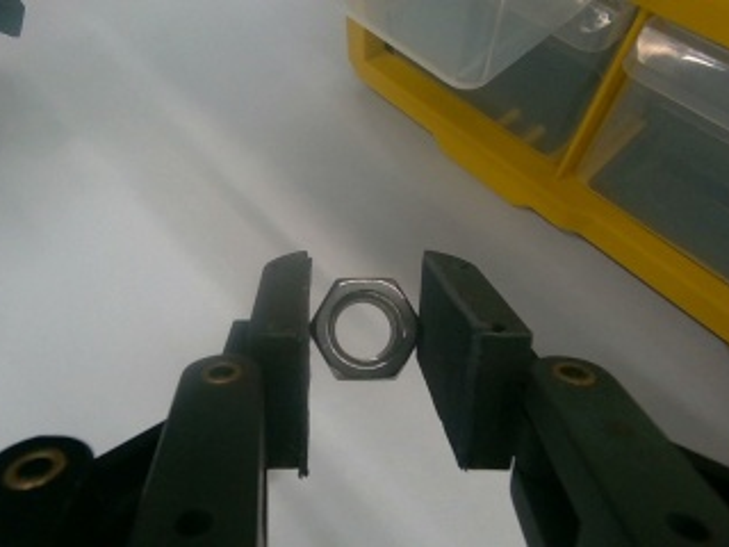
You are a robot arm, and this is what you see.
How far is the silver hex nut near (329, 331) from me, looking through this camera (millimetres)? 95
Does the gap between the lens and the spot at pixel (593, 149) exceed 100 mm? yes
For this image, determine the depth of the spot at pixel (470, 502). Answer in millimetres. 194
